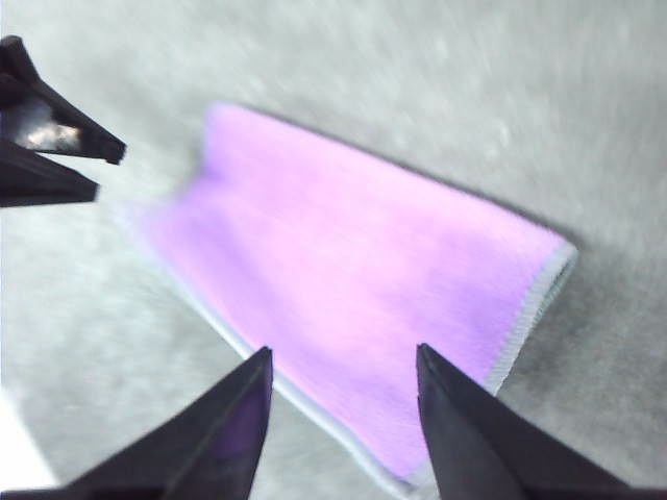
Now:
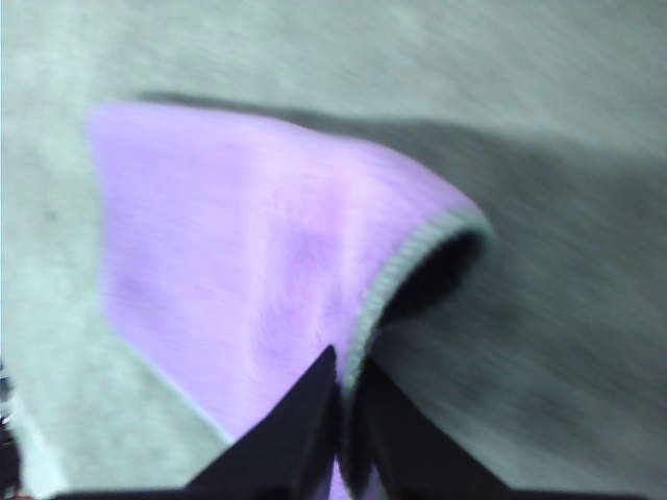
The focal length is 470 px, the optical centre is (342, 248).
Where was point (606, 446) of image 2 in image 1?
[579, 390]
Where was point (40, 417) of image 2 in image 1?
[2, 358]
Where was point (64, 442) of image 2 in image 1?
[34, 383]
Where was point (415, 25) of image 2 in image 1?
[505, 133]
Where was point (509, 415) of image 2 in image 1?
[521, 370]
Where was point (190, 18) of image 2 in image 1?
[317, 71]
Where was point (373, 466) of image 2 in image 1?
on the gripper
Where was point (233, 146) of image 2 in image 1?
[347, 168]
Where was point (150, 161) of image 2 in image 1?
[256, 159]
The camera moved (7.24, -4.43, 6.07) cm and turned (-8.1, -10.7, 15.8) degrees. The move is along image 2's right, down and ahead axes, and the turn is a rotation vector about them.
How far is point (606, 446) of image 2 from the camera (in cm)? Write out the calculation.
In image 1: (579, 390)
Lens distortion: small
Without the rotation = (579, 390) rotated by (8.1, 10.7, -15.8) degrees = (719, 245)
Shift in y = 245 - 446 = -201 px
Pixels from centre = 245 - 248 = -3 px
Depth = (focal length * move down - pixels from centre * move ahead) / shift = (470 * (-4.43) - (-3) * 6.07) / (-201) = (-2082.1 - (-18.21)) / (-201) = -2063.89 / (-201) = 10.3 cm
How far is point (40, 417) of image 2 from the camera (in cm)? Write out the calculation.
In image 1: (2, 358)
Lens distortion: small
Without the rotation = (2, 358) rotated by (8.1, 10.7, -15.8) degrees = (156, 348)
Shift in x = 156 - 40 = 116 px
Pixels from centre = 156 - 342 = -186 px
Depth = (focal length * move right - pixels from centre * move ahead) / shift = (470 * 7.24 - (-186) * 6.07) / 116 = (3402.8 - (-1129.02)) / 116 = 4531.82 / 116 = 39.1 cm
